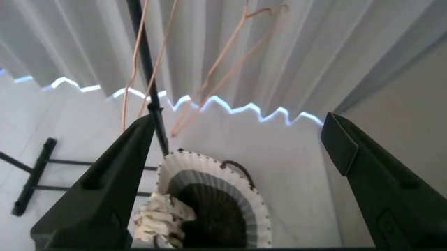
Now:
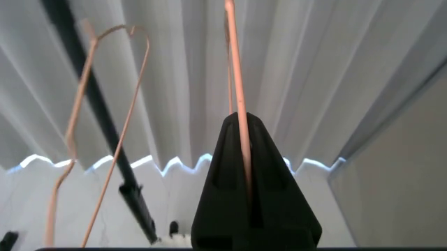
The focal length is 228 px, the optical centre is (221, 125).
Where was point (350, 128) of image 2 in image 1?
[348, 89]
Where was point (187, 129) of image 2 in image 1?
[200, 71]
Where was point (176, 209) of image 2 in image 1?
[183, 139]
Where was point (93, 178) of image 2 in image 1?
[114, 105]
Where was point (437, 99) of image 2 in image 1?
[427, 72]
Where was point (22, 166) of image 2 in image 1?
[52, 86]
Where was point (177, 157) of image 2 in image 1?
[187, 96]
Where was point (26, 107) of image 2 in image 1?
[59, 33]
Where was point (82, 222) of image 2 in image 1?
[106, 139]
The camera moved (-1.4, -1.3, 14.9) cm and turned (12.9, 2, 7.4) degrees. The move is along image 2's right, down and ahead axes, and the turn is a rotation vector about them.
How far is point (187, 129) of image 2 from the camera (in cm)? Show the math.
Same point in image 1: (200, 71)
Lens distortion: small
Corrected for the turn = (200, 71) rotated by (-12.9, -2, -7.4) degrees = (189, 127)
Disparity in x = 189 − 187 = 2 px, too small to triangulate
Depth ≈ 107.1 cm
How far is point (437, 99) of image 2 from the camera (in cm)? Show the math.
Same point in image 1: (427, 72)
Lens distortion: small
Corrected for the turn = (427, 72) rotated by (-12.9, -2, -7.4) degrees = (401, 101)
Disparity in x = 401 − 437 = -36 px
Pixels from centre = 401 − 221 = 180 px
Depth = (focal length × move right − pixels from centre × move ahead) / disparity = (228 × (-1.4) − 180 × 14.9) / (-36) = (-319.2 − 2682) / (-36) = -3001.2 / (-36) = 83.4 cm
